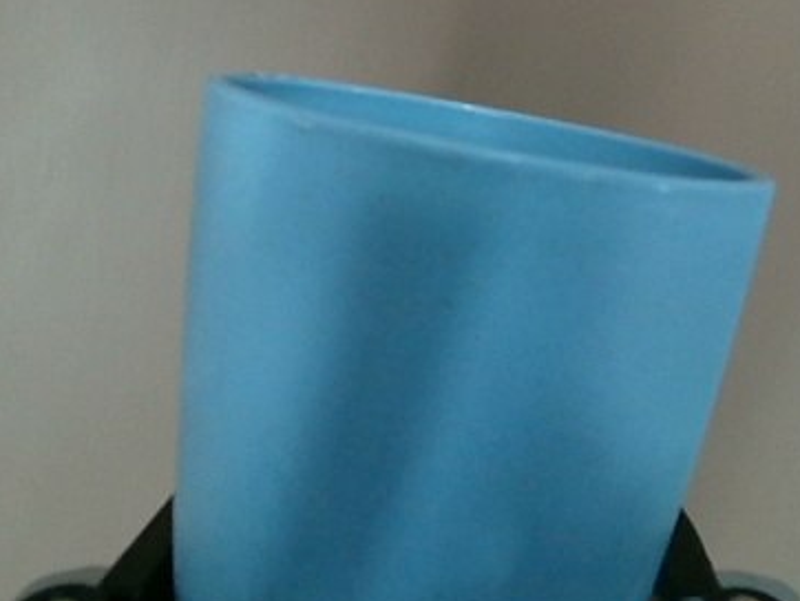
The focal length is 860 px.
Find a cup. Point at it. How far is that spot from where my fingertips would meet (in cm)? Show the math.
Where the fingertips would meet: at (428, 505), depth ≈ 16.4 cm
Cup: at (462, 310), depth ≈ 8.8 cm
Forward = object depth − fingertip depth = 8.8 − 16.4 = -7.6 cm
Right of the fingertips ≈ 0.8 cm
Down from the fingertips ≈ -4.9 cm
Total distance = √(forward² + right² + down²) = √((-7.6)² + 0.8² + (-4.9)²) = 9.1 cm
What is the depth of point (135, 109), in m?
0.381
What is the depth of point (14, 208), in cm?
36.9
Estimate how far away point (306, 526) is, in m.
0.097
